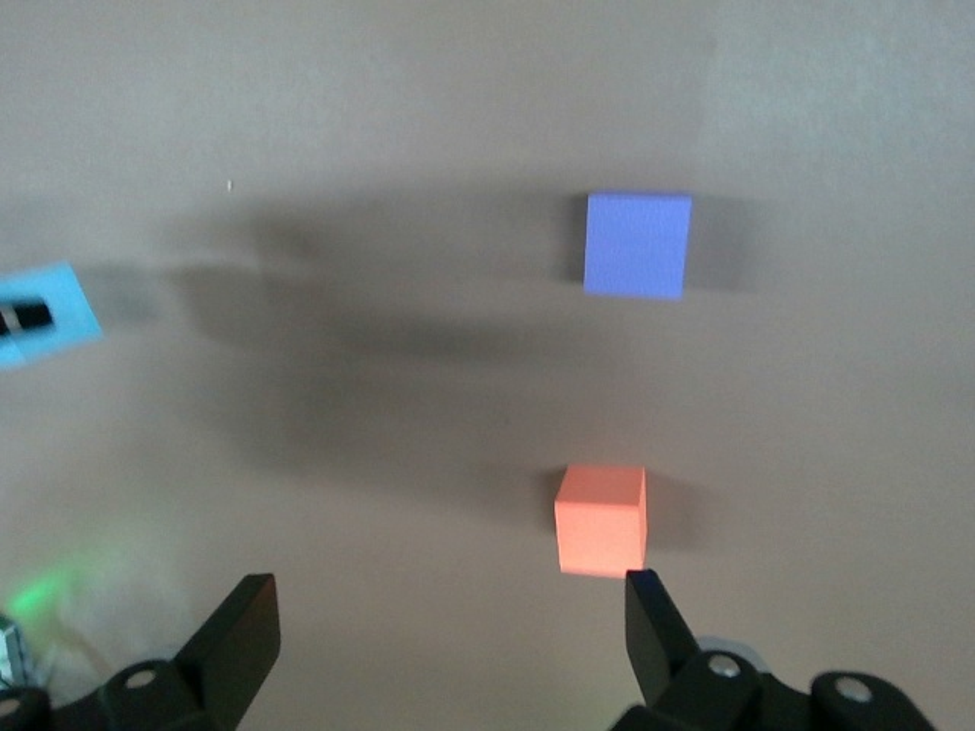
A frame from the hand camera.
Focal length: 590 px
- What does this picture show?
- A black gripper is held above a plain grey surface with a few brightly coloured objects on it, including two blocks, and a green glow at the lower left.
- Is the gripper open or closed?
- It is open
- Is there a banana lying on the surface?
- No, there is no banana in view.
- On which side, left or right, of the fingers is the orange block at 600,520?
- Right
